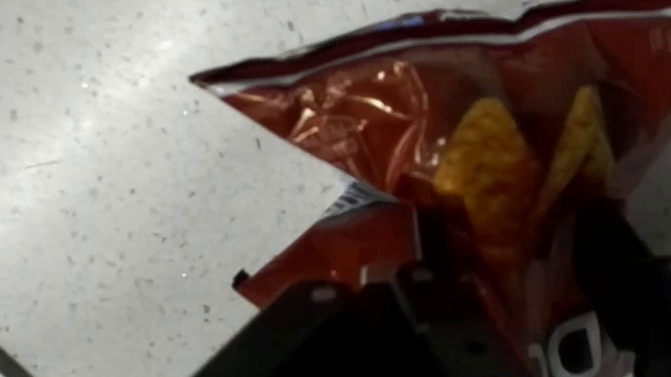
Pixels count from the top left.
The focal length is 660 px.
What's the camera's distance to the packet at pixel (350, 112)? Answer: Around 136 millimetres
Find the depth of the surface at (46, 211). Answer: Around 245 millimetres
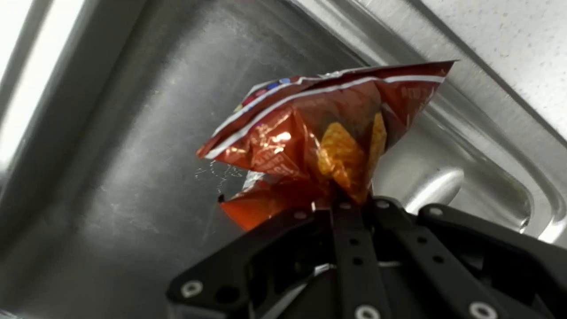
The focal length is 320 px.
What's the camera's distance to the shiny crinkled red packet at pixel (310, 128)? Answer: Around 128 millimetres
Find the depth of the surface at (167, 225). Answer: Around 416 millimetres
